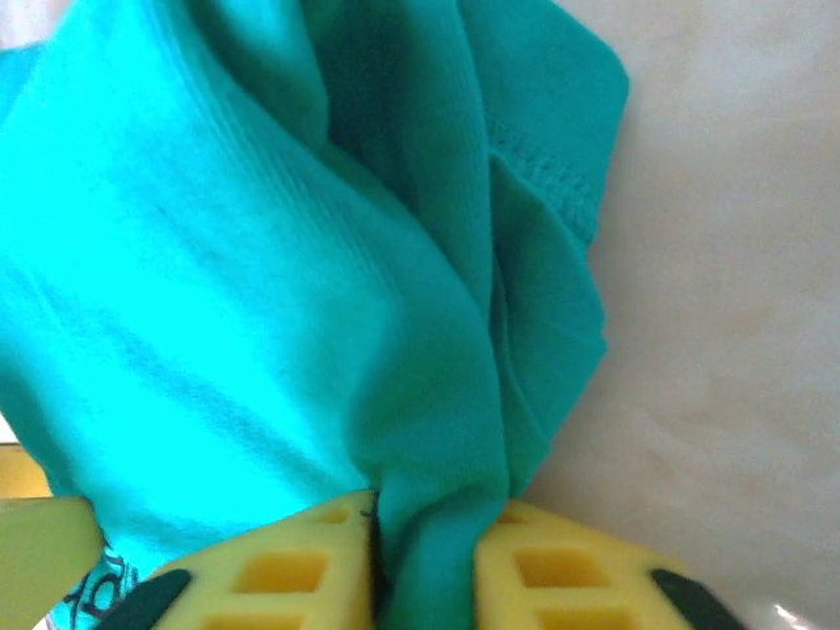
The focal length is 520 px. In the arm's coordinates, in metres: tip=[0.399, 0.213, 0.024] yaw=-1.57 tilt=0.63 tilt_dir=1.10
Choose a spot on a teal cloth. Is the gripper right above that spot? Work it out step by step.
Teal cloth: at (298, 223)
Where the gripper would land: (423, 515)
Error right in the picture: about -0.015 m
Error up in the picture: about 0.052 m
Picture right, in the arm's axes = (cos(yaw), sin(yaw)) = (cos(-1.57), sin(-1.57)) = (0.001, -1.000)
Picture up, in the arm's axes = (-sin(yaw), cos(yaw)) = (1.000, 0.001)
Move = error right * picture right + error up * picture up = -0.015 * (0.001, -1.000) + 0.052 * (1.000, 0.001) = (0.052, 0.015) m
Goal = tip + move = (0.399, 0.213) + (0.052, 0.015) = (0.451, 0.228) m
Distance to move = sqrt(0.052^2 + 0.015^2) = 0.054 m
Lined up (within 0.02 m)? 0.054 >= 0.02, so no
